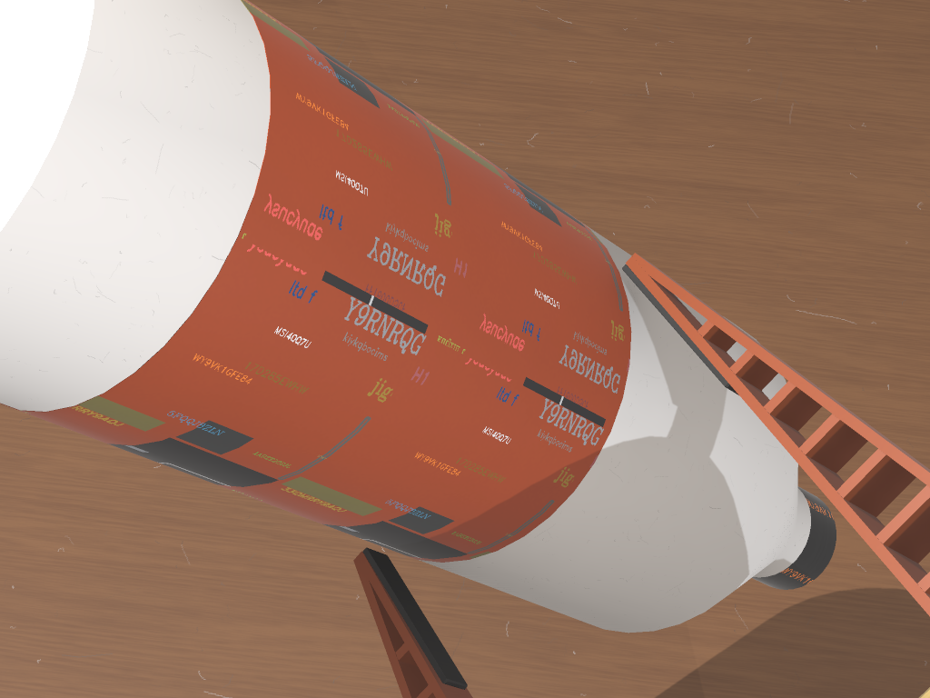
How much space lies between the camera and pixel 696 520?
0.419 m

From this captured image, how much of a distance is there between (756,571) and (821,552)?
0.057m

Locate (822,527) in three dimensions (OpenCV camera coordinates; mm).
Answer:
(103, 51, 515)

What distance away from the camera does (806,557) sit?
0.512 m

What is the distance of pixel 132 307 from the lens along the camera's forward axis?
0.976 ft

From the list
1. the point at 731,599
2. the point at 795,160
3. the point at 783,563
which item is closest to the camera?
the point at 783,563

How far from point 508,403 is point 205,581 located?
0.298m

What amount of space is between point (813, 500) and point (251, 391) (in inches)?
9.56

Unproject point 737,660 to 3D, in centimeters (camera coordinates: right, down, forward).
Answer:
(9.4, 10.7, 61.8)

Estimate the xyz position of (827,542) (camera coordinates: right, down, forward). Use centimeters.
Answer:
(10.5, 5.6, 51.7)

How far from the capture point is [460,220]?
0.349 meters

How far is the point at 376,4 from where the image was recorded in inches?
32.74

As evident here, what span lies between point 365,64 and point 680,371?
1.412 ft

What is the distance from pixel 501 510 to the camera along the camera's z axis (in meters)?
0.381

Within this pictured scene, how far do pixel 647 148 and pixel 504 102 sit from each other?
0.067m

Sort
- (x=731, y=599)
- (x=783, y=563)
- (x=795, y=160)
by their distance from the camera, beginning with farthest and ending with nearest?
(x=795, y=160), (x=731, y=599), (x=783, y=563)

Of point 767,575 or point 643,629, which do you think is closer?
point 643,629

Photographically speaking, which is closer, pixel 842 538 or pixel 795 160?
pixel 842 538

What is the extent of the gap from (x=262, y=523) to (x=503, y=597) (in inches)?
3.63

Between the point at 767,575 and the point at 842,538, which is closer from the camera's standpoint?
the point at 767,575

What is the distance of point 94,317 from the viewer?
11.62 inches

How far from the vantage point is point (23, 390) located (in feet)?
1.017

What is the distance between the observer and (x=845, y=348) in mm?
707
